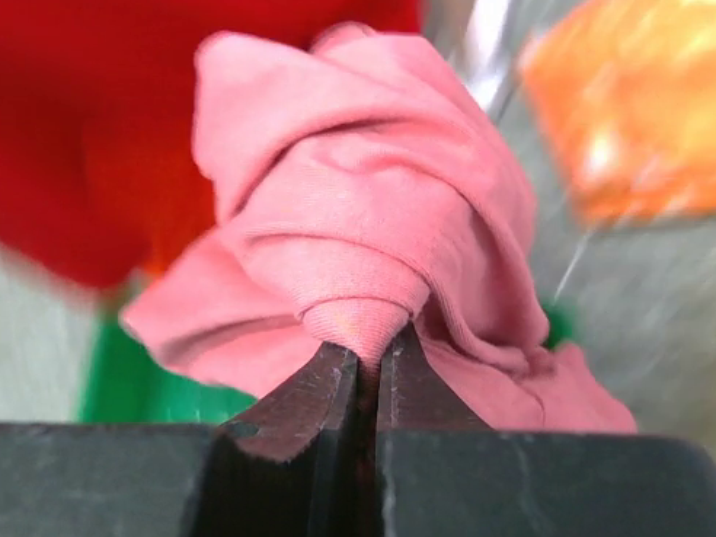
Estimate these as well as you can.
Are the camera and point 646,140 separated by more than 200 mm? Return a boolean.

true

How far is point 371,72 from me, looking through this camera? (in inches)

6.5 in

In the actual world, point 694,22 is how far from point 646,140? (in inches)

4.4 in

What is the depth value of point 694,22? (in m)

0.434 m

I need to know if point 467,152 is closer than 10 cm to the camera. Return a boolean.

false

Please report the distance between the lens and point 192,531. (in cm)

3.3 cm

